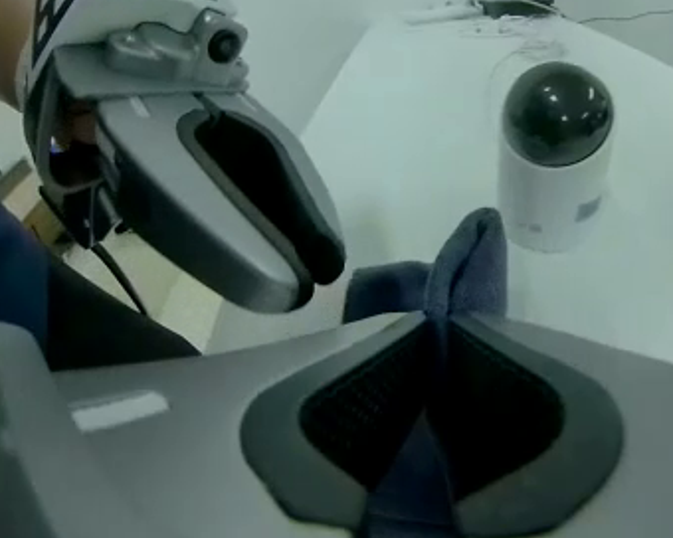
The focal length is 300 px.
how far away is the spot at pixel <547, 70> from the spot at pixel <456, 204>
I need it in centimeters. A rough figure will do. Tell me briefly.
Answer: Around 13cm.
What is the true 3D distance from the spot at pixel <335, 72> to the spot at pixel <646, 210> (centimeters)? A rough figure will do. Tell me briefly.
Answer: About 111cm, straight-line.
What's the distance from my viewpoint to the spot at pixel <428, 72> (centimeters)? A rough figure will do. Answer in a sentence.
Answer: It's 40cm away.
